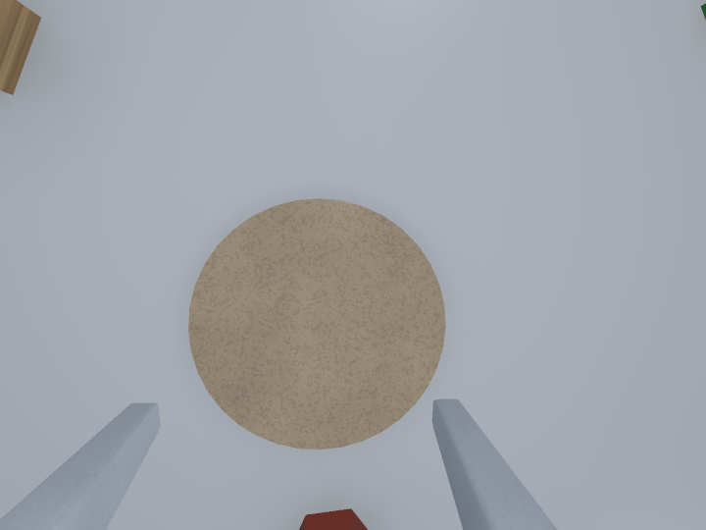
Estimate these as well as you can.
Measured from the camera, the coaster at 317,324 is 171 millimeters away.
From the look of it, the spot at pixel 550,172 is 175 millimeters from the camera.
From the coaster at 317,324 to the spot at pixel 655,356 it is 140 millimeters.
The camera sees the spot at pixel 655,356 at a depth of 187 millimeters.
